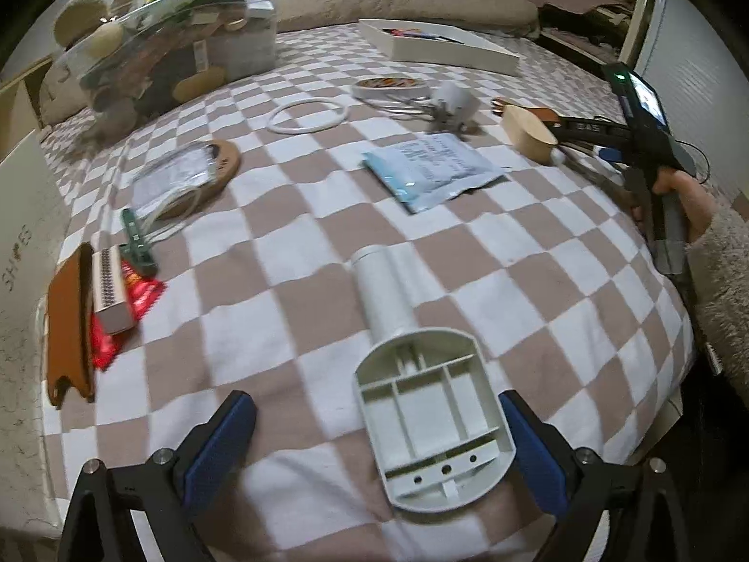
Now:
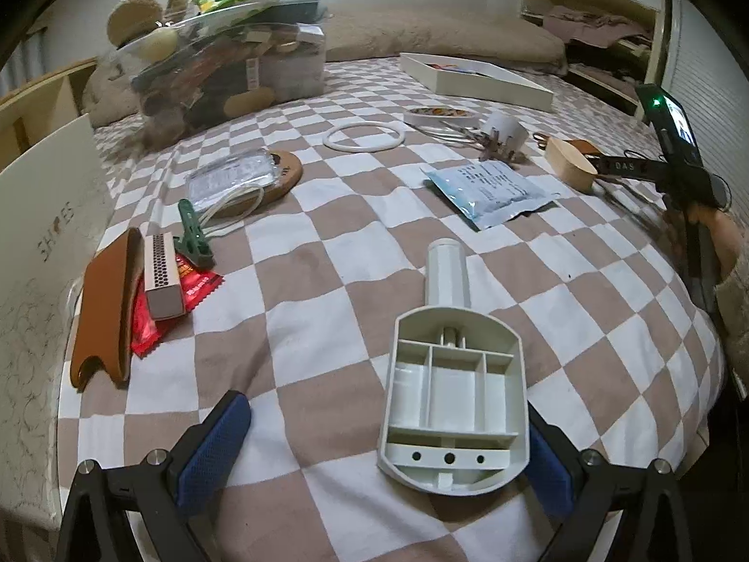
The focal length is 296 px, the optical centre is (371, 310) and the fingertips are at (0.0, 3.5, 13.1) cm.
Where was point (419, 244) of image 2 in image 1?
[348, 235]
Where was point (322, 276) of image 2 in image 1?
[252, 276]
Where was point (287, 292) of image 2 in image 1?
[221, 296]
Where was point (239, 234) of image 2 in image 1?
[179, 237]
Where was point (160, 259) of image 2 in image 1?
[106, 276]
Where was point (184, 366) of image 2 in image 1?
[138, 375]
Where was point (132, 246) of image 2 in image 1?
[84, 263]
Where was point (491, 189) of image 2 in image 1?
[432, 167]
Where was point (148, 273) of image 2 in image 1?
[97, 293]
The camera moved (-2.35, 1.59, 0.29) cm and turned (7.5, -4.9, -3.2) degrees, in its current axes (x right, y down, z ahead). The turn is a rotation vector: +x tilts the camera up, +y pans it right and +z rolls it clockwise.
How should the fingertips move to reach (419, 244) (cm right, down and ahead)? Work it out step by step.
In image 1: (348, 235)
Lens distortion: small
Corrected for the turn = (348, 235) rotated by (-7.5, 4.9, 3.2) degrees = (377, 275)
Disparity in x = 377 - 419 = -42 px
Pixels from centre = 377 - 371 = 6 px
Depth = (focal length × move right - pixels from centre × move ahead) / disparity = (296 × (-2.35) - 6 × 0.29) / (-42) = (-695.6 - 1.74) / (-42) = -697.34 / (-42) = 16.6 cm
Right of the camera = (x - centre x) × depth / focal length = (419 - 371) × 16.6 / 296 = 2.7 cm
Down from the camera = (y - centre y) × depth / focal length = (244 - 310) × 16.6 / 296 = -3.7 cm
From the fingertips = (right, down, depth) - fingertips = (2.7, -3.7, 16.6) - (0.0, 3.5, 13.1) = (2.7, -7.2, 3.5) cm
Between the fingers? no
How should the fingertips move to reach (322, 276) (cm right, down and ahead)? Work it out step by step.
In image 1: (252, 276)
Lens distortion: too large to triangulate
Depth ≈ 14.4 cm
Right of the camera = (x - centre x) × depth / focal length = (322 - 371) × 14.4 / 296 = -2.4 cm
Down from the camera = (y - centre y) × depth / focal length = (276 - 310) × 14.4 / 296 = -1.7 cm
From the fingertips = (right, down, depth) - fingertips = (-2.4, -1.7, 14.4) - (0.0, 3.5, 13.1) = (-2.4, -5.2, 1.3) cm
Between the fingers? no
